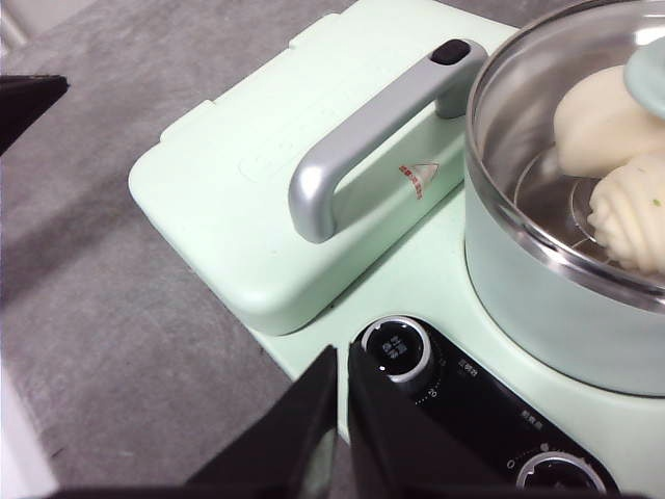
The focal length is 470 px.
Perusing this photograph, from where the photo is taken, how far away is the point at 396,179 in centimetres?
25.4

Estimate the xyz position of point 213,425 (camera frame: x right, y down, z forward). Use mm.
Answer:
(-79, 110, 291)

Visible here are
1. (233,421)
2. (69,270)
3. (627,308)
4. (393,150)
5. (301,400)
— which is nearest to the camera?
(301,400)

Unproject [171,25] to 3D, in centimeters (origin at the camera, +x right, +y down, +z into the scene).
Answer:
(-20.9, -27.6, 58.4)

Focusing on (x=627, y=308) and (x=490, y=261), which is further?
(x=490, y=261)

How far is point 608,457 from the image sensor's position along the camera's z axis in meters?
0.194

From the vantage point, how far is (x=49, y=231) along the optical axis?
0.419 meters

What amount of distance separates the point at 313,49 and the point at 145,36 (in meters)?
0.345

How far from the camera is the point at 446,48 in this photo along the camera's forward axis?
248mm

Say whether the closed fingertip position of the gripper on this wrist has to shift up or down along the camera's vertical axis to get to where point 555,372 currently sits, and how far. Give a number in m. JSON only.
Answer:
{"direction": "down", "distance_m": 0.028}

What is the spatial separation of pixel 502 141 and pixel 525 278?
2.85 inches

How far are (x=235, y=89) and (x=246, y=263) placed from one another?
15.5cm

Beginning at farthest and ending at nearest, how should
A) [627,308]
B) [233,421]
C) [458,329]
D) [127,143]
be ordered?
[127,143] → [233,421] → [458,329] → [627,308]

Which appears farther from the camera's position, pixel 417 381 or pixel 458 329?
pixel 458 329

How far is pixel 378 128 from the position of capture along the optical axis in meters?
0.228

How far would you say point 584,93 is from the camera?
0.219 meters

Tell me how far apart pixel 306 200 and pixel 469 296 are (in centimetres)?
9.9

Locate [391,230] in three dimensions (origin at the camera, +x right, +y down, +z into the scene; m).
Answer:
(0.028, -0.010, 0.258)

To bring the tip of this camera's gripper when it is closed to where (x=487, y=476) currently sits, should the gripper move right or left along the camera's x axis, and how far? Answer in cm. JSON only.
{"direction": "right", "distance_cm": 2.0}

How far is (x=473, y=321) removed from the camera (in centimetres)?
23.8

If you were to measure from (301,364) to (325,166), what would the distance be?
102 millimetres

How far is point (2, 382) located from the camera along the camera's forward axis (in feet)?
1.114

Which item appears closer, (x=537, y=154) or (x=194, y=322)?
(x=537, y=154)

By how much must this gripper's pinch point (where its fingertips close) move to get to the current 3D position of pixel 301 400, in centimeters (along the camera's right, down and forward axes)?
(-0.9, 0.0, -3.2)

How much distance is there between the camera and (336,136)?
0.747ft

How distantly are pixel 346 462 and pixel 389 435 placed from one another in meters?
0.205

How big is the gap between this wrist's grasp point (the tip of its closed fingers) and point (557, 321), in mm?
105
